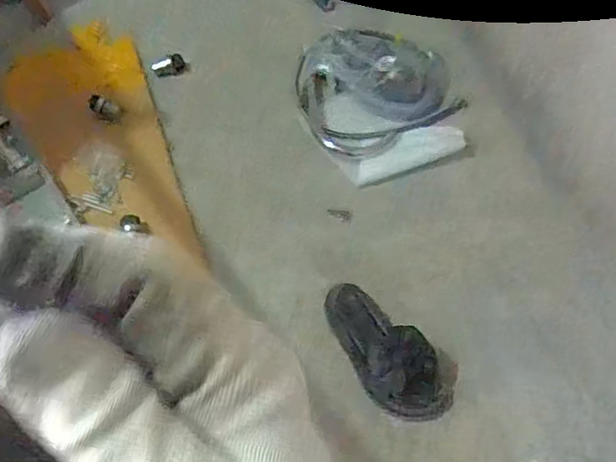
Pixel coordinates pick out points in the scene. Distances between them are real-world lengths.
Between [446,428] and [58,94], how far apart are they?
3.328ft

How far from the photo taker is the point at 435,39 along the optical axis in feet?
4.216

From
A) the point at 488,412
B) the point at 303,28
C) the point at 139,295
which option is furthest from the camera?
the point at 303,28

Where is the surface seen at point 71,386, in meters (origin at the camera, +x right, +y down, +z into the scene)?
(-0.050, 0.033, 0.122)

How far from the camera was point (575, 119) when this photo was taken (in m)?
0.962

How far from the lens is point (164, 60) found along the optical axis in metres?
1.276

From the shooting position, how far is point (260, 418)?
135 mm

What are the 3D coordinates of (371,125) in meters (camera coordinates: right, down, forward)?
(0.127, -0.214, 1.175)

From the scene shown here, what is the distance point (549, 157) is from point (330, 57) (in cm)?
48.4

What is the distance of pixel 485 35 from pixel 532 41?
129 millimetres

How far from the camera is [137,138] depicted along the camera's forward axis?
1175 millimetres

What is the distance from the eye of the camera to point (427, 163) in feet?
3.620

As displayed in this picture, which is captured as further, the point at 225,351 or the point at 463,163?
the point at 463,163

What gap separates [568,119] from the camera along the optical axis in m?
0.982

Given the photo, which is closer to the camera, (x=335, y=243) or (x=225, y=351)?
(x=225, y=351)

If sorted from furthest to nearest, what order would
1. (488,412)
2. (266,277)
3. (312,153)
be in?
(312,153) > (266,277) > (488,412)

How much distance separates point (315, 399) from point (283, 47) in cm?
79.2

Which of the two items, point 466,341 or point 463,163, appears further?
point 463,163

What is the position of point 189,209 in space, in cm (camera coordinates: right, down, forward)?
(-22.0, -3.9, 107.5)

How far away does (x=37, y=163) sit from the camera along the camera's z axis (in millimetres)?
1112

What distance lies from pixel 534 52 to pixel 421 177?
31.3 centimetres

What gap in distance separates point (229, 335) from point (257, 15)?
1.377m

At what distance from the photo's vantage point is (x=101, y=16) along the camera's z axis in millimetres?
1413
